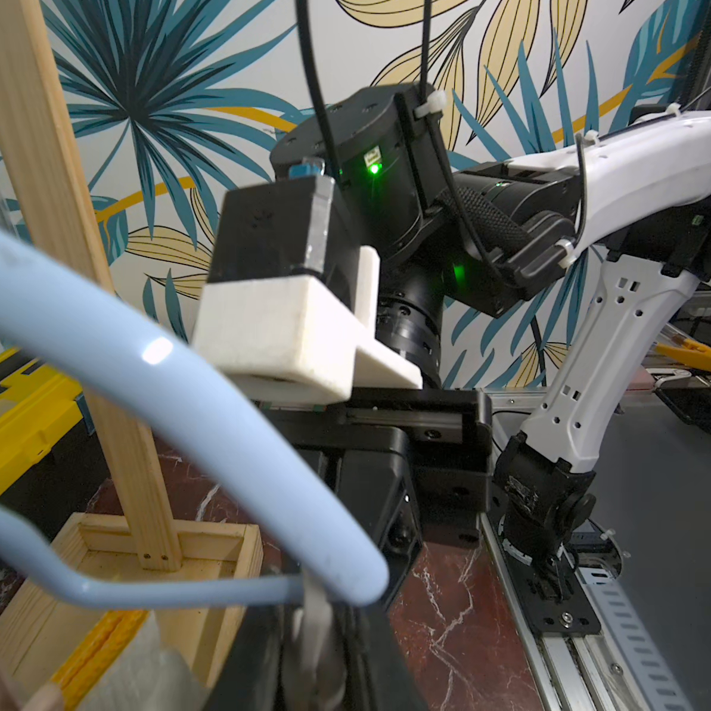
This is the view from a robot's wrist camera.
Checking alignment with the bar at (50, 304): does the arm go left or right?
left
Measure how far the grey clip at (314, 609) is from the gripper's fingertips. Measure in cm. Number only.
3.1
